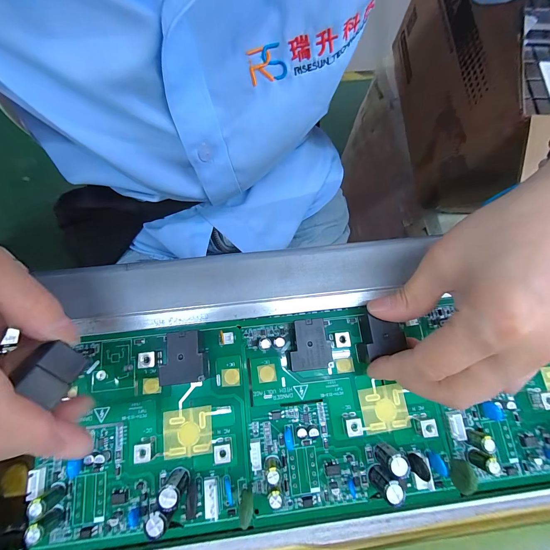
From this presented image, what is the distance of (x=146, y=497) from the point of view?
0.552 ft

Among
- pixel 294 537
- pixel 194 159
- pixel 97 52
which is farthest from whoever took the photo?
pixel 194 159

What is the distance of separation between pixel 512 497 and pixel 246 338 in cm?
19.7

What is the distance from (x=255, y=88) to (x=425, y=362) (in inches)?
7.33

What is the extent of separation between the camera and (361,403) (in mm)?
188

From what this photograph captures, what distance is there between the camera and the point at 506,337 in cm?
11.1

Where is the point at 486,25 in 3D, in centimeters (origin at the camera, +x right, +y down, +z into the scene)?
(25.6, -30.2, 33.5)

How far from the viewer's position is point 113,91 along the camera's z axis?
0.153 m

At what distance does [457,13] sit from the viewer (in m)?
0.386

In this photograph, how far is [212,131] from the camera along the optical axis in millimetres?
193

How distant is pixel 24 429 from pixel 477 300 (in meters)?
0.190

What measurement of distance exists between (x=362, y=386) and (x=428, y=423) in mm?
45

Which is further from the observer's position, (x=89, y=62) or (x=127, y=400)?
(x=127, y=400)

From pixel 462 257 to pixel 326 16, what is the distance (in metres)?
0.139

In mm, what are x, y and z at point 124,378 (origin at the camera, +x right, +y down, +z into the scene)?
(-101, 69, 185)

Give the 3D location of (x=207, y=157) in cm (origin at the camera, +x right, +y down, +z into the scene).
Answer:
(-5.0, -8.7, 20.6)

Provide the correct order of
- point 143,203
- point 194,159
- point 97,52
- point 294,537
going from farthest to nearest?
point 143,203 → point 194,159 → point 294,537 → point 97,52

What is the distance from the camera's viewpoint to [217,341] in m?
0.194

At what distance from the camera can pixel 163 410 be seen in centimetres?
18.2

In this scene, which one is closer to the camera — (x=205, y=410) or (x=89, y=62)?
(x=89, y=62)

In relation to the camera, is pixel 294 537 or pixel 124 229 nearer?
pixel 294 537

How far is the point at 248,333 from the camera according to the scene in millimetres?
197

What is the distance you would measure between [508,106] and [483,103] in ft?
0.134
